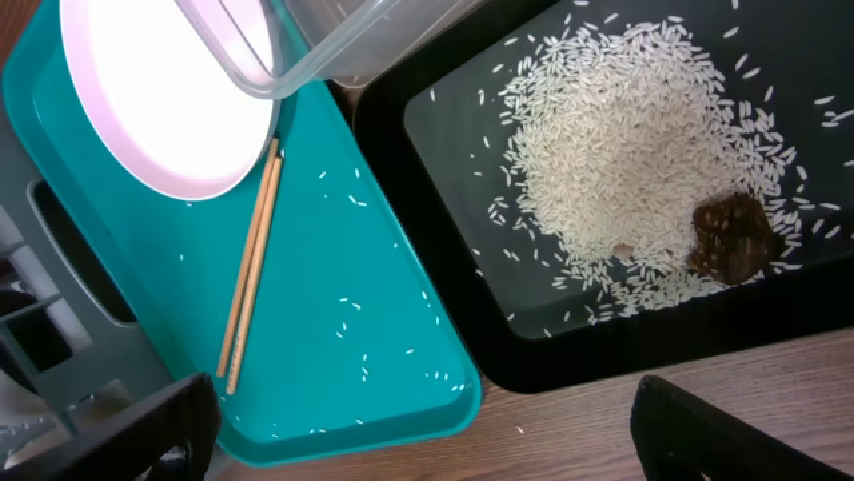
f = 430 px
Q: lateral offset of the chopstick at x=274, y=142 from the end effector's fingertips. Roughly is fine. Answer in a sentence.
Centering the tool tip on the chopstick at x=274, y=142 calls for a sideways translation of 10 centimeters left.

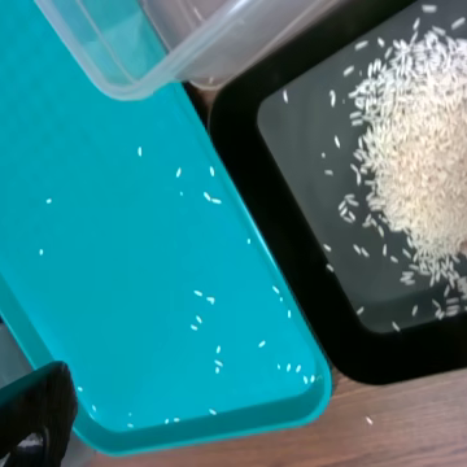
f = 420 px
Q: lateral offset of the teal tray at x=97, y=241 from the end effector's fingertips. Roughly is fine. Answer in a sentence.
Centering the tool tip on the teal tray at x=97, y=241 calls for a sideways translation of 14 centimeters left.

